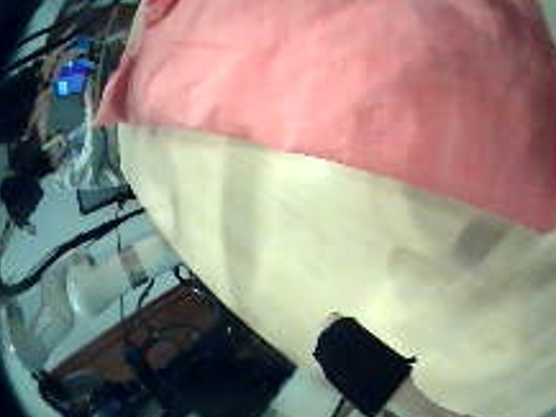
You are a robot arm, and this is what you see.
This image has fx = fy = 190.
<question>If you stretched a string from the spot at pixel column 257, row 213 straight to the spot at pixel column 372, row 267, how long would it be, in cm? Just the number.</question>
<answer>11.2</answer>
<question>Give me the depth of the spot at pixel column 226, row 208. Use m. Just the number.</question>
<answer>0.216</answer>
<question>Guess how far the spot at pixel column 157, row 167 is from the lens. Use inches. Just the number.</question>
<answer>13.1</answer>
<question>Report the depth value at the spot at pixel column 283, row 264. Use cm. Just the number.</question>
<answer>18.4</answer>
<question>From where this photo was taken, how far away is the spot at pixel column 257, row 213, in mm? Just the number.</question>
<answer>184</answer>
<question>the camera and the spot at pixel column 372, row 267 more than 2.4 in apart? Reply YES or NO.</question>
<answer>YES</answer>
